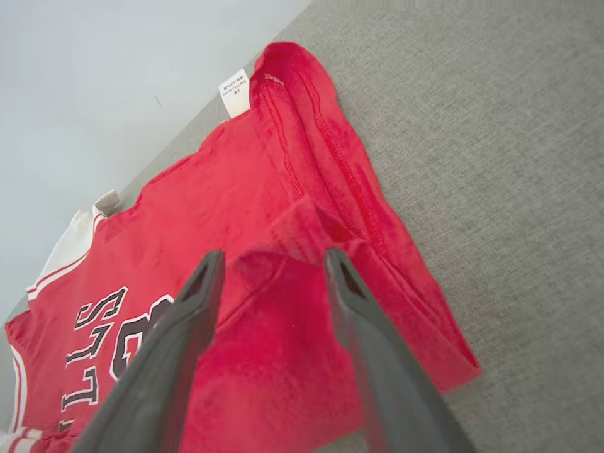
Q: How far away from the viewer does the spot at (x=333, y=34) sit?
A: 9.6 in
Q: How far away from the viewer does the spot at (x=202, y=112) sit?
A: 13.2 in
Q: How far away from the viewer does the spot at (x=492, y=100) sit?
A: 5.7 in
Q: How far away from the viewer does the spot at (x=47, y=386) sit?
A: 9.6 in
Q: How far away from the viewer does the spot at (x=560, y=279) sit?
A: 4.1 in
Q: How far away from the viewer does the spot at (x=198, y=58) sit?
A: 17.9 in
